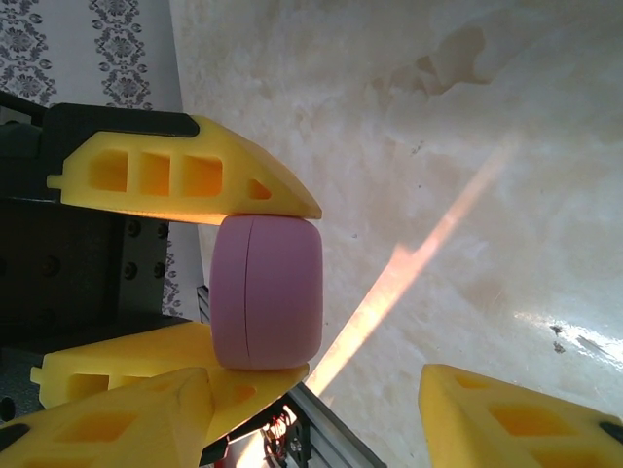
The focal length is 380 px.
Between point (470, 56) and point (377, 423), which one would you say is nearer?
point (470, 56)

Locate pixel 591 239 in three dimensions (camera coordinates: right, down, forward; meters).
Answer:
(0.107, 0.000, 0.145)

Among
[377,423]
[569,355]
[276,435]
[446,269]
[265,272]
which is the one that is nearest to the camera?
[265,272]

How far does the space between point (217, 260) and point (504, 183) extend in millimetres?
140

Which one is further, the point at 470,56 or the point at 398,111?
the point at 398,111

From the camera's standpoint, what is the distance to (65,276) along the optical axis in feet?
0.383

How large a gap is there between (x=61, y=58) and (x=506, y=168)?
25.71 inches

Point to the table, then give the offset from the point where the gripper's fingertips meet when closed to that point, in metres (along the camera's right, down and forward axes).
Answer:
(467,146), offset (0.074, -0.079, 0.090)

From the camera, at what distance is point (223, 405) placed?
93 mm

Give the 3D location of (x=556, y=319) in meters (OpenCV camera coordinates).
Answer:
(0.104, 0.035, 0.162)

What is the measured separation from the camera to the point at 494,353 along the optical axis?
191mm

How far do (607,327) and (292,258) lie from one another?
0.135m

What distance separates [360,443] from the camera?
326mm

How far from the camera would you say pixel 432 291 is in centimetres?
22.0

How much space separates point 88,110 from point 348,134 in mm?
188

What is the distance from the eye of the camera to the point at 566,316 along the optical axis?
15.8 centimetres

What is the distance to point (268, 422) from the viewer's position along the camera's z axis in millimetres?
474

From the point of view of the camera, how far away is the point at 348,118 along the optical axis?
0.257m
